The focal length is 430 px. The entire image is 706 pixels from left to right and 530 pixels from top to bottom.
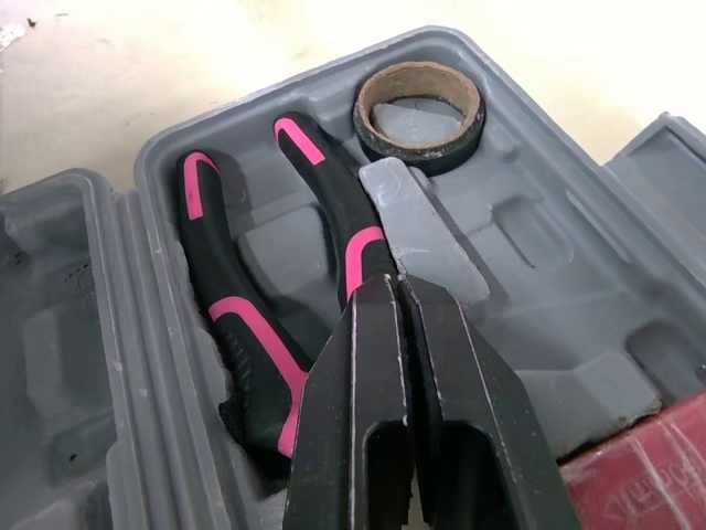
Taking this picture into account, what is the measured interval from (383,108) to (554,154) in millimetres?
54

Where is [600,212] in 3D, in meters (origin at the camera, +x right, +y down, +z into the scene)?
(0.062, -0.013, 0.107)

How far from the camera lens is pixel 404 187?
121 mm

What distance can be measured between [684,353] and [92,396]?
14.1 centimetres

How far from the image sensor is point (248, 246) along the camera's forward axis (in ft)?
0.407

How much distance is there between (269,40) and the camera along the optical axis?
18.1 centimetres

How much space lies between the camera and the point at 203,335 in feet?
0.329

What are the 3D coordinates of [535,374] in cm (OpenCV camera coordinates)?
(3.9, 2.3, 9.1)

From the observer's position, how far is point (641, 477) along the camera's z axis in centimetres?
7.8

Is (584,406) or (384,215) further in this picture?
(384,215)

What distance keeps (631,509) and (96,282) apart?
0.128 m

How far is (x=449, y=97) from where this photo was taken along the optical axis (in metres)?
0.137

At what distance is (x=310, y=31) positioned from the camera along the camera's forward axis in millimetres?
180

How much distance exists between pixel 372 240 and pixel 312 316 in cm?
2.5

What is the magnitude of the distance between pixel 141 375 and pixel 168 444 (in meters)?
0.017

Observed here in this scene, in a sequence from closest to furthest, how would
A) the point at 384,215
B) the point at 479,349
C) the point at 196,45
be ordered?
the point at 479,349 → the point at 384,215 → the point at 196,45

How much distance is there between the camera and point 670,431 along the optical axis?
0.081m

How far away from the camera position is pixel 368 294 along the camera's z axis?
0.087 metres

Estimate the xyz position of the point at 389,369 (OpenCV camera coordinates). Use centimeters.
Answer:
(0.5, 1.5, 6.2)

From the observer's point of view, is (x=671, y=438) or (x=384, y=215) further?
(x=384, y=215)

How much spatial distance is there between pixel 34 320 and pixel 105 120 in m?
0.090

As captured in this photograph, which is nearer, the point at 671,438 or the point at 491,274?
the point at 671,438

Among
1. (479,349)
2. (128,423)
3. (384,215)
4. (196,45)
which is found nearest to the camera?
(479,349)
